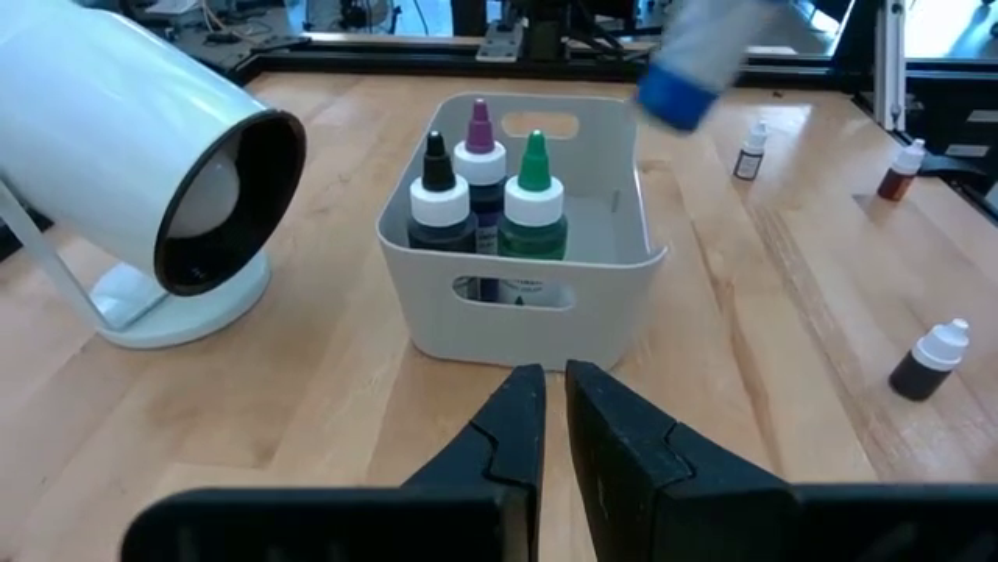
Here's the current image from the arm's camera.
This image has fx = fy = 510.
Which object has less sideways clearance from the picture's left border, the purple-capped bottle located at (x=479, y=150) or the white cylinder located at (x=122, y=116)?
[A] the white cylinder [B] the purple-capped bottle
[A] the white cylinder
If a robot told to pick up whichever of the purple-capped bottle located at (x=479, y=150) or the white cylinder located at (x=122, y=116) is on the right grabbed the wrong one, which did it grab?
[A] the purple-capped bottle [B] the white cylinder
[B] the white cylinder
